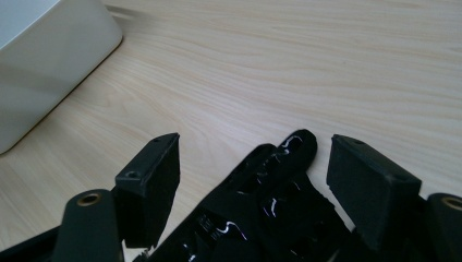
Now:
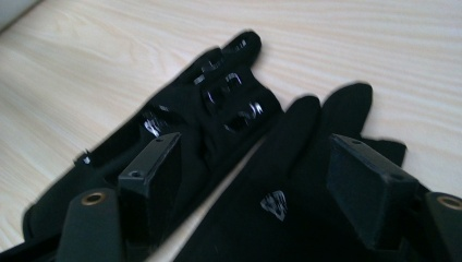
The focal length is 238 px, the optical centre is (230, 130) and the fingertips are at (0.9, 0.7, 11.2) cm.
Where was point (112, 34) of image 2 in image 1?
[159, 113]
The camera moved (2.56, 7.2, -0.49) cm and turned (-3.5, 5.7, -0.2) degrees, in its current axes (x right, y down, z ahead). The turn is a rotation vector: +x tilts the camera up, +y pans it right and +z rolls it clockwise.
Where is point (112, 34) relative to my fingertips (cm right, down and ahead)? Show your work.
Same point in image 1: (159, 113)
Lens distortion: small
Corrected for the turn = (159, 113) rotated by (3.5, -5.7, 0.2) degrees = (132, 97)
Disparity in y = 97 - 34 = 63 px
Pixels from centre = 97 - 130 = -33 px
Depth = (focal length * move down - pixels from centre * move ahead) / disparity = (238 * 7.2 - (-33) * (-0.49)) / 63 = (1713.6 - 16.17) / 63 = 1697.43 / 63 = 26.9 cm
Right of the camera: about -13.4 cm
Down from the camera: about -11.0 cm
Offset = (right, down, depth) - fingertips = (-13.4, -11.0, 26.9) - (0.9, 0.7, 11.2) = (-14.3, -11.7, 15.7) cm
Between the fingers? no
